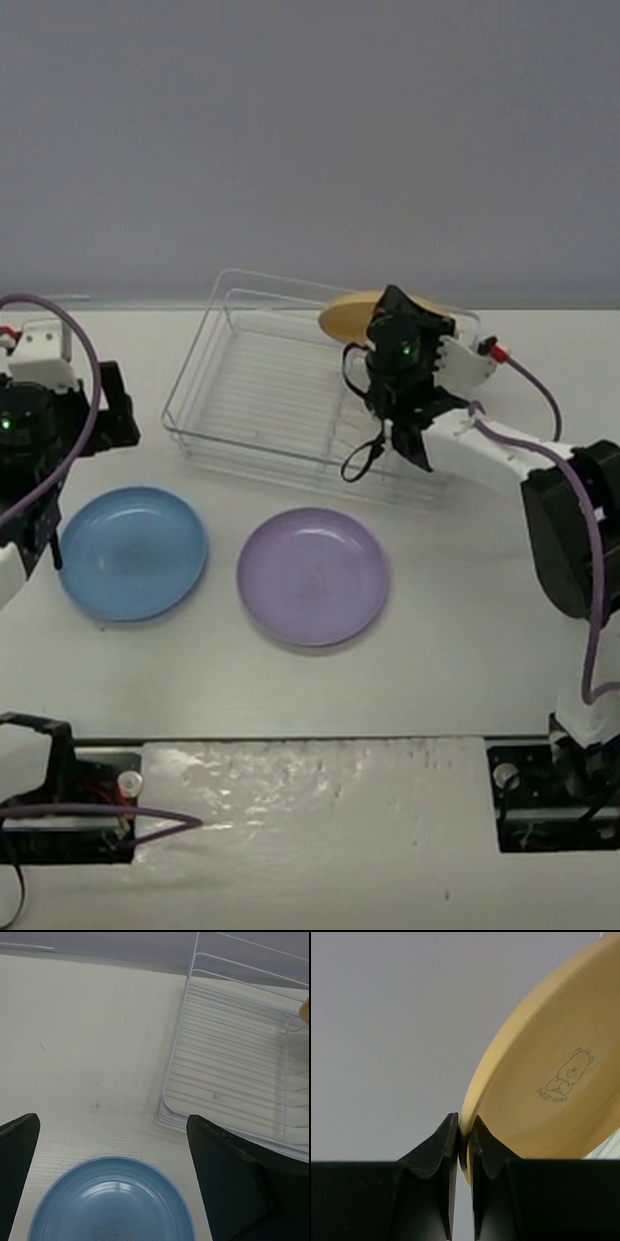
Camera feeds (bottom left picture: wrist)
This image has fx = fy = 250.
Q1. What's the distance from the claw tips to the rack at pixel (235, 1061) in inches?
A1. 14.0

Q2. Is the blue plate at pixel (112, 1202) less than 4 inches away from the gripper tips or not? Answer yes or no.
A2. no

